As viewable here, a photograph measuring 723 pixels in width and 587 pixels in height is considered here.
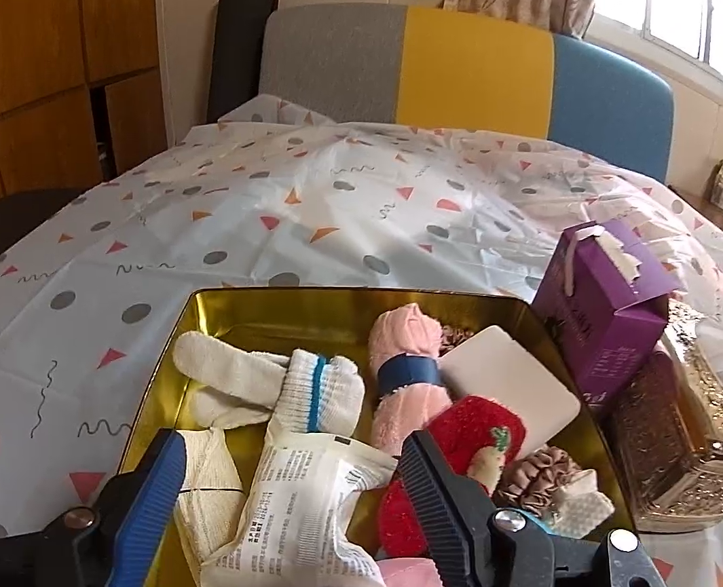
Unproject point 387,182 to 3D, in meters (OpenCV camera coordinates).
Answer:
(0.041, -0.162, 0.596)

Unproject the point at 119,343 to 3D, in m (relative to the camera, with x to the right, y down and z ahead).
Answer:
(-0.212, 0.042, 0.321)

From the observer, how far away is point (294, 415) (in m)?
0.240

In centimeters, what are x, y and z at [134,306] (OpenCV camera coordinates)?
(-22.0, 1.0, 36.4)

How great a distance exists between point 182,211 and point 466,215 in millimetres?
394

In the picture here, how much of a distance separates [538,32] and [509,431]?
1.059m

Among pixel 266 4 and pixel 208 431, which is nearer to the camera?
pixel 208 431

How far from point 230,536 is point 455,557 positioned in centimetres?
15.9

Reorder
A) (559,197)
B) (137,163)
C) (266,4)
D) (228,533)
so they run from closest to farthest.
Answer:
(228,533), (559,197), (266,4), (137,163)

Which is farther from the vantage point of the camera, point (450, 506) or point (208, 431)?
point (208, 431)

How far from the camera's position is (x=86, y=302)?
363mm

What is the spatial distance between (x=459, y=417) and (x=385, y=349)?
0.084 metres

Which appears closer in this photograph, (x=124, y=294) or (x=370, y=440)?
(x=370, y=440)

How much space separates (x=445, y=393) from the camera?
251 mm

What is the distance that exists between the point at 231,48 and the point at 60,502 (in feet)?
3.982

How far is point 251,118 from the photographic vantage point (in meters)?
1.016

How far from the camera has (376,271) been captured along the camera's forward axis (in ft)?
1.408

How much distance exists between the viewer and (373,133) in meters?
0.903

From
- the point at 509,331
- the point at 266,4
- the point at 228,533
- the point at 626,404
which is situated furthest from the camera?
the point at 266,4

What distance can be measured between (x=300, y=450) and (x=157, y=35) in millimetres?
1567

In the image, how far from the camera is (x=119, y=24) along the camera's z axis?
964 millimetres

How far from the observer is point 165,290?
38.8 cm

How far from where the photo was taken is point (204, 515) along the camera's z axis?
18.4 cm
